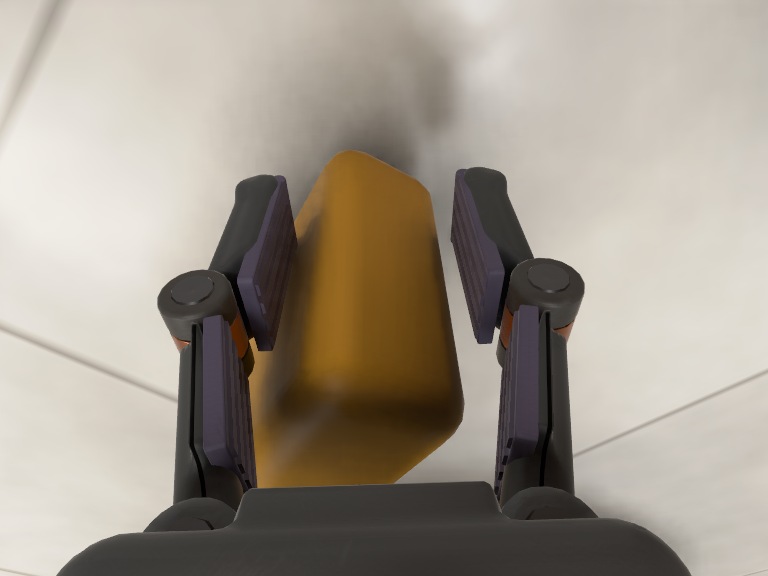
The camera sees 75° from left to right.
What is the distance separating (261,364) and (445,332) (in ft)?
0.167

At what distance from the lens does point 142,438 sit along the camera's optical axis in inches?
12.13

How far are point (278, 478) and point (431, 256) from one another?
6.9 centimetres

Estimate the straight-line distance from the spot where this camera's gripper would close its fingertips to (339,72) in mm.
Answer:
62

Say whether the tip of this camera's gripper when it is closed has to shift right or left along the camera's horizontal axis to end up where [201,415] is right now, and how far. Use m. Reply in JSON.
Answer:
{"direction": "left", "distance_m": 0.027}

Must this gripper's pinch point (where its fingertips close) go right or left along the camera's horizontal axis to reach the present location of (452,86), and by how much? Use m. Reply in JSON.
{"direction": "right", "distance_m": 0.026}

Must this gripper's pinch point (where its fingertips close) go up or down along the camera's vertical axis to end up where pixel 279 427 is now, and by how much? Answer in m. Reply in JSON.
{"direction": "down", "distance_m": 0.044}

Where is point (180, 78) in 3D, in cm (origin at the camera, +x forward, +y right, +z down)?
(16.1, -6.6, -6.8)

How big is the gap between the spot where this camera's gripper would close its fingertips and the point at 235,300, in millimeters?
44

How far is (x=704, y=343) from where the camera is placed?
0.257m

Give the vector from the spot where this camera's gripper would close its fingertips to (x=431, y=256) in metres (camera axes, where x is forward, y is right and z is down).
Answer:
(0.002, 0.016, 0.006)

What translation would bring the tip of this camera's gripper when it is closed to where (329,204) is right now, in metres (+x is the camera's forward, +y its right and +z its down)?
(0.002, -0.012, -0.009)

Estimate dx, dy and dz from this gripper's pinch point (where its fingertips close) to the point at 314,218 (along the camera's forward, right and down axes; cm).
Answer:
(0.7, -1.7, -0.6)

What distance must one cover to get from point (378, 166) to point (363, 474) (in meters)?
0.092

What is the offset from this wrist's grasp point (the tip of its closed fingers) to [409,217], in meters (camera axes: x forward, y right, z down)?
(0.010, 0.011, -0.006)

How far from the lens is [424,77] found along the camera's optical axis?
0.163m

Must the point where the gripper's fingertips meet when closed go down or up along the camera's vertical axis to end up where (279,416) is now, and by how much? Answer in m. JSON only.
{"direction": "down", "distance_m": 0.042}

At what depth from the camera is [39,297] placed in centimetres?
22.6

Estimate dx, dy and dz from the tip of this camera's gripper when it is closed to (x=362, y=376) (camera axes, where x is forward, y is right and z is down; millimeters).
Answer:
(-39, -1, 32)

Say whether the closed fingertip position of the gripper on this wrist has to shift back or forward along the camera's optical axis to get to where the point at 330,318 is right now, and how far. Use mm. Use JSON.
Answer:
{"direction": "back", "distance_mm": 31}
